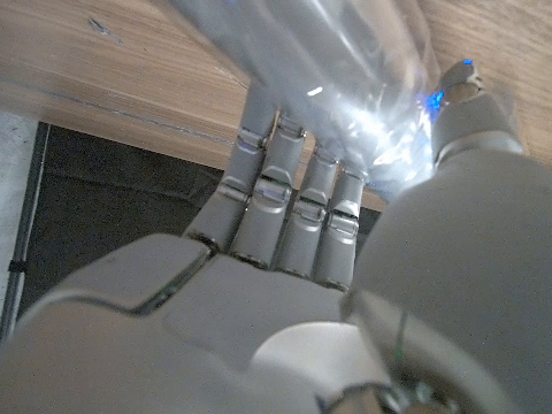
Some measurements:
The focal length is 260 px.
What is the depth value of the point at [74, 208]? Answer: The camera is 71.2 centimetres from the point at [74, 208].
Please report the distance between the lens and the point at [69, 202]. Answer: Roughly 71.3 centimetres.
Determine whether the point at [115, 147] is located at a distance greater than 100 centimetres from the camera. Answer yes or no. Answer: No
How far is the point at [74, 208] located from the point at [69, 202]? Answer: About 1.7 centimetres.
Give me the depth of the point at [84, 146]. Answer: 71.7 centimetres or so.
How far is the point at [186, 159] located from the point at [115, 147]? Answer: Approximately 18.6 centimetres.
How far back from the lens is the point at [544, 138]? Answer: Maybe 18.3 centimetres.
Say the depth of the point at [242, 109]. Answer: Close to 30.6 centimetres.
